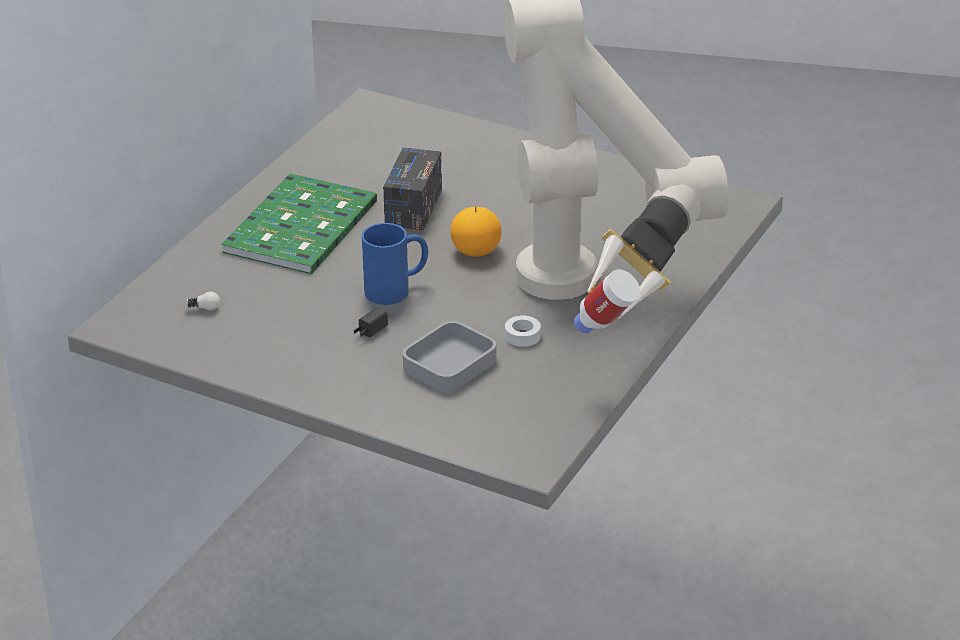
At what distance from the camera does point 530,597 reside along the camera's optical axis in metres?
3.87

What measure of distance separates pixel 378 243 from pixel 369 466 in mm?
959

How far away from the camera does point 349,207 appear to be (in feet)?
11.47

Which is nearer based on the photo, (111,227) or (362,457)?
(111,227)

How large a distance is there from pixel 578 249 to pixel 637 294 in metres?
0.32

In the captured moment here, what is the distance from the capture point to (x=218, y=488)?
13.101ft

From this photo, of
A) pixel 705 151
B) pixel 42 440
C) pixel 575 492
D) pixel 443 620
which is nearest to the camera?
pixel 42 440

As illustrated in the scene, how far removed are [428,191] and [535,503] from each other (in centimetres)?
70.7

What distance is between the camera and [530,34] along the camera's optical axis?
316.3 cm

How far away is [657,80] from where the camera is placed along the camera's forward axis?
5420mm

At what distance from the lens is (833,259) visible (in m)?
4.75

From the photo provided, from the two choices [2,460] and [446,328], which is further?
[2,460]

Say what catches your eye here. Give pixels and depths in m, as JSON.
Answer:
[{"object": "bulb", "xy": [205, 301], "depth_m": 3.271}, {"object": "box", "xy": [413, 188], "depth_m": 3.431}]

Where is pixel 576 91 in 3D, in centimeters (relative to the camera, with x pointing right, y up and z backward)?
(14.2, 33.6, -319.7)

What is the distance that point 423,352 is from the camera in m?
3.19

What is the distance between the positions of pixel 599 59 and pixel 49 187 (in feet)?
2.78

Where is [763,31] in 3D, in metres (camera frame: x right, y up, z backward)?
(0.712, 0.725, -5.458)

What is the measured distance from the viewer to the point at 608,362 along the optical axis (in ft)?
10.40
